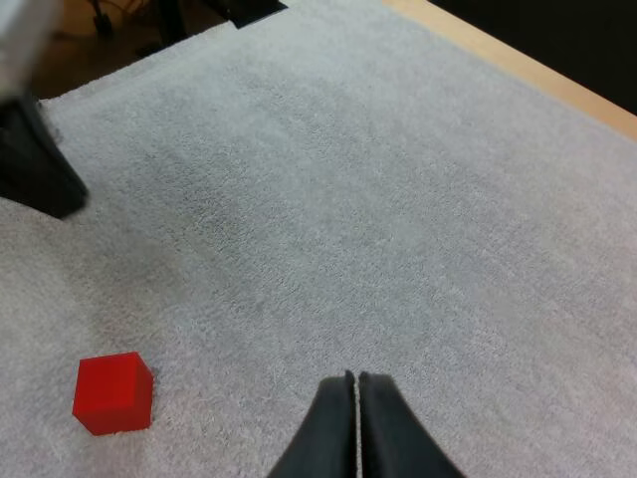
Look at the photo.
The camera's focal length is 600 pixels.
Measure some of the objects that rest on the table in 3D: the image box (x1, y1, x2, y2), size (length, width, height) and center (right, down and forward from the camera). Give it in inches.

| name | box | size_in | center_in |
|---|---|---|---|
| red cube | [73, 352, 153, 435] | [1.7, 1.6, 1.6] | [-5.4, 4.3, 16.4] |

